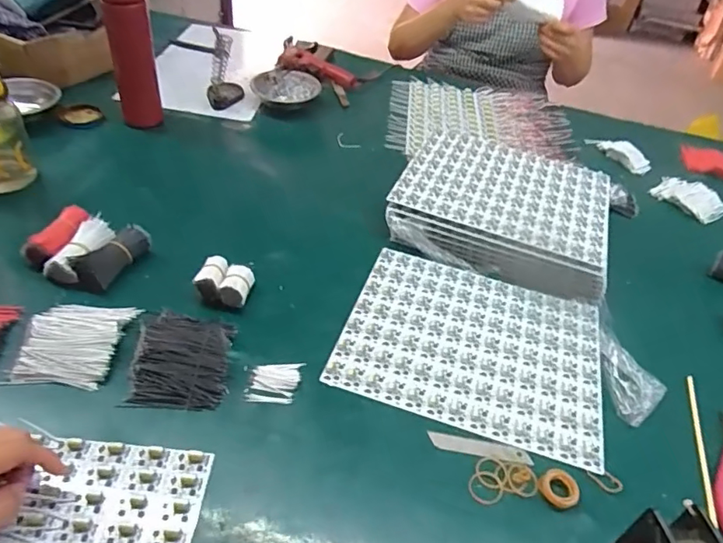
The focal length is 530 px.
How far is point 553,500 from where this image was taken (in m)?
0.486

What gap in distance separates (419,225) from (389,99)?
16.87 inches

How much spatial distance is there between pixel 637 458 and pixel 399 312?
0.291 metres

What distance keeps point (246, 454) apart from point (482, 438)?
23.0cm

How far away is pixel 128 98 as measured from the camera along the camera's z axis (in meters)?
1.095

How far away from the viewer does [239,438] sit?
499 millimetres

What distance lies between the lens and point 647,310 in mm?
690

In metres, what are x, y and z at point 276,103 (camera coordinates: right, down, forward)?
(-0.156, -0.307, 0.978)

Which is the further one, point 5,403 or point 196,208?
point 196,208

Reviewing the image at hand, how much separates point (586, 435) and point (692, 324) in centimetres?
26.2

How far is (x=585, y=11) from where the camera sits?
1212mm

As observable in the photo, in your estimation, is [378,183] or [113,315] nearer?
[113,315]

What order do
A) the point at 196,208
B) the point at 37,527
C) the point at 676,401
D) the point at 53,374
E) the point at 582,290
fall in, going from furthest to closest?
1. the point at 196,208
2. the point at 582,290
3. the point at 676,401
4. the point at 53,374
5. the point at 37,527

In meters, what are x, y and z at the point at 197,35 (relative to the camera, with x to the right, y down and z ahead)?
(-0.363, -0.524, 1.185)

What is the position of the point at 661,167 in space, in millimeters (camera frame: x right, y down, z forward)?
(547, -189, 973)

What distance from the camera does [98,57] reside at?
96.9 cm

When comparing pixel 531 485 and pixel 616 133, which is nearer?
pixel 531 485

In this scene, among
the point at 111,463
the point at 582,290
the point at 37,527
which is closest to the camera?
the point at 37,527

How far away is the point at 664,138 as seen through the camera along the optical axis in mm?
1054

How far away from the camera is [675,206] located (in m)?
0.895

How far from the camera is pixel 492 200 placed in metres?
0.751

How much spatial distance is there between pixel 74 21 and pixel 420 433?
93.5cm

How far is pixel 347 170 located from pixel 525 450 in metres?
0.519
